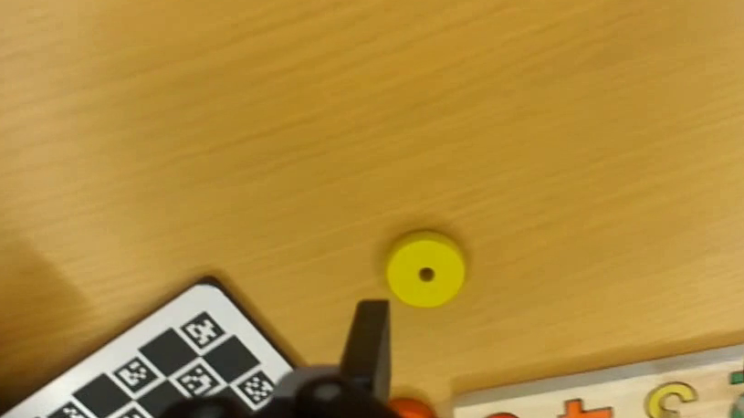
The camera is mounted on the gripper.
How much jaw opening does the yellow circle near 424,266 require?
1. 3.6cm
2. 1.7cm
1

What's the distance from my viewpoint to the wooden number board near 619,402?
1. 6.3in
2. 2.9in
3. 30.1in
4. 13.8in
4

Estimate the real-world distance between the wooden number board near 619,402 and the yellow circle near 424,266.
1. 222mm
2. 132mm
2

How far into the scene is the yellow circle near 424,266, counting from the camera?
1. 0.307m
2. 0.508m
1

